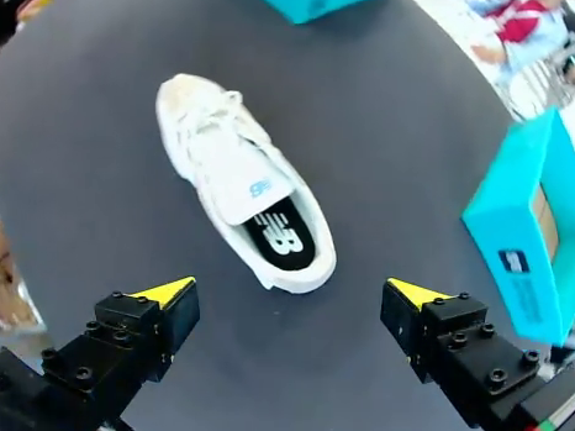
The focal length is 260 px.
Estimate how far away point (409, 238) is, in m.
0.339
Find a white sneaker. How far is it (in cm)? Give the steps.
Position in the image: (256, 199)
Edge pixels: (206, 210), (282, 155)
Size in pixels = √((282 − 206)² + (210 − 155)²) = 94 px
True size ≈ 8.4 cm
Depth = focal length × true size / size in pixels = 260 × 8.4 / 94 = 23.2 cm
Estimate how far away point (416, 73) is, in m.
0.393
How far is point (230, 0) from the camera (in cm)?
36.4
